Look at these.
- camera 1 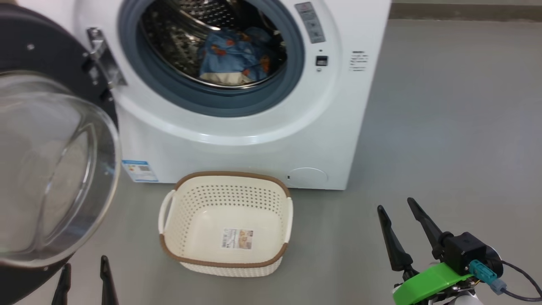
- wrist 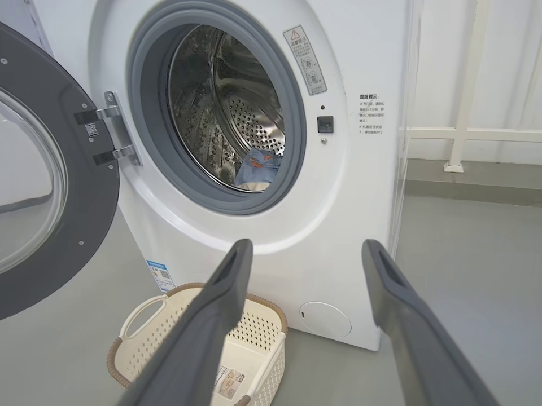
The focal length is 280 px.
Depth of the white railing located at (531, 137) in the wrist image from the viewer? 85.8 centimetres
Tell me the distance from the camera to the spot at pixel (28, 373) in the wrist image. 63.0 centimetres
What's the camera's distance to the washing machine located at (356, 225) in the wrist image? 39.5 centimetres
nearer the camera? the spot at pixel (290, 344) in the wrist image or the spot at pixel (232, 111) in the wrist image the spot at pixel (290, 344) in the wrist image
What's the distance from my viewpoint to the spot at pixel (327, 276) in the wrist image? 46.9 centimetres
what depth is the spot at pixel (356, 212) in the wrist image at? 38.4 centimetres
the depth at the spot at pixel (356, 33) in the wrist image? 28.2 centimetres
